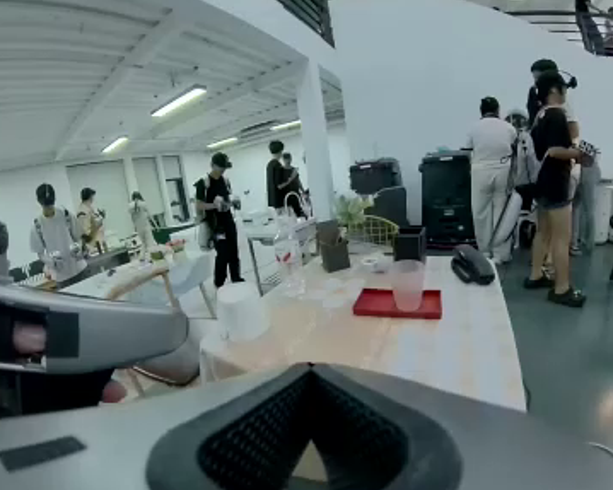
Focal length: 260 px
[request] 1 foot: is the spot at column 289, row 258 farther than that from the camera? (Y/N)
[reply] Y
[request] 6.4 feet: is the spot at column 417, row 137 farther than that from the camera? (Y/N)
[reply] Y
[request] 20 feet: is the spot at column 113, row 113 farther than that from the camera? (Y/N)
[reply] N
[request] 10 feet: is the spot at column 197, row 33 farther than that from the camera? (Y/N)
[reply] N
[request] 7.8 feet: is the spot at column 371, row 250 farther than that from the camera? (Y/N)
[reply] N
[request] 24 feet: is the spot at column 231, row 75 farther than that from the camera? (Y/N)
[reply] N
